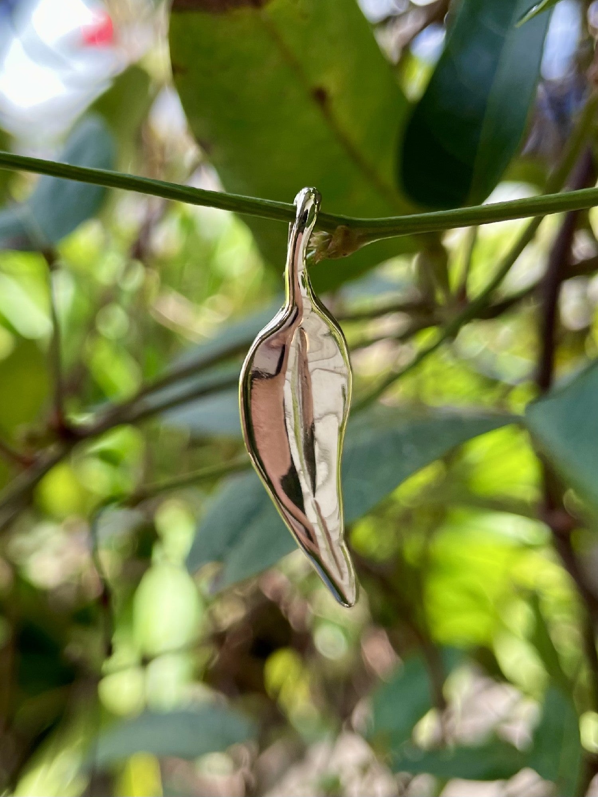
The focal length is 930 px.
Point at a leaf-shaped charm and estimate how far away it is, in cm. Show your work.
Position in the image: (303, 411)
Endpoints: (296, 197), (341, 602)
Size in pixels = √((341 − 296)² + (602 − 197)²) = 407 px
Real size ≈ 4.4 cm
Distance = focal length × real size / size in pixels = 930 × 4.4 / 407 = 10.1 cm
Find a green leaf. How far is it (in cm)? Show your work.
Position in the image: (364, 486)
Endpoints: (187, 560), (510, 417)
Size in pixels = √((510 − 187)² + (560 − 417)²) = 353 px
Real size ≈ 5.7 cm
Distance = focal length × real size / size in pixels = 930 × 5.7 / 353 = 15.0 cm
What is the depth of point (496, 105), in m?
0.138
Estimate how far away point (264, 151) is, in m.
0.150
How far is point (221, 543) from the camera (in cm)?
15.7
